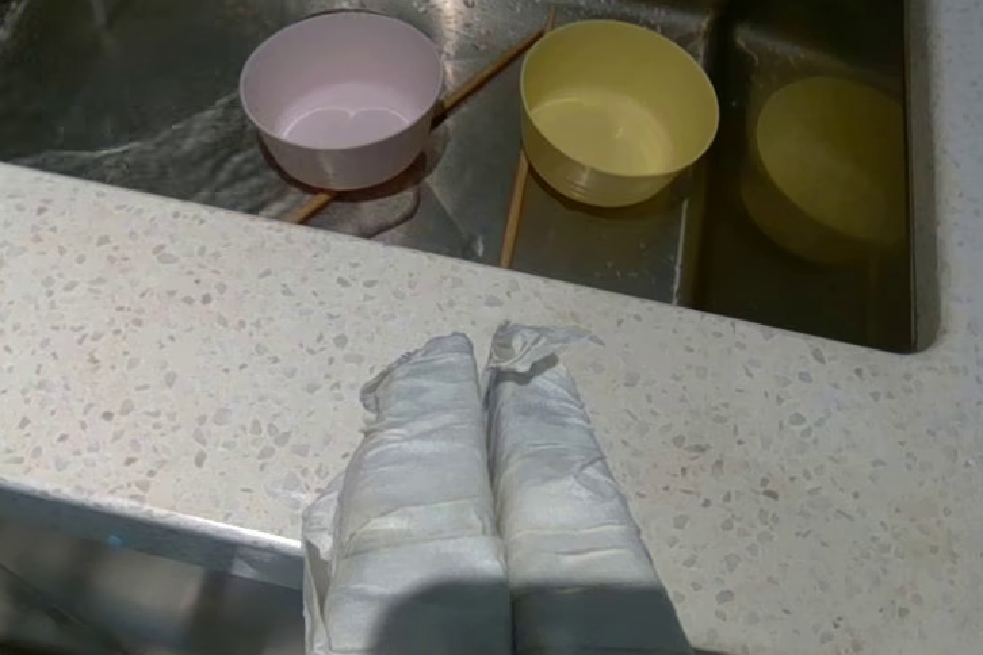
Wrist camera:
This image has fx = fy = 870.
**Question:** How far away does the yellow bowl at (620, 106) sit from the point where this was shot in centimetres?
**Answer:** Approximately 55.3 cm

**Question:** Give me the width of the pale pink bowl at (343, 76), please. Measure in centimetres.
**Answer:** Approximately 11.9 cm

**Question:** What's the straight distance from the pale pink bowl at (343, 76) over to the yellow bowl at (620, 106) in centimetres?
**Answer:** Approximately 17.8 cm

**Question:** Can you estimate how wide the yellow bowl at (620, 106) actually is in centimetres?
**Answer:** Approximately 11.7 cm

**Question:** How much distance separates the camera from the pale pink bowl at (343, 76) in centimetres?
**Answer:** Approximately 55.0 cm

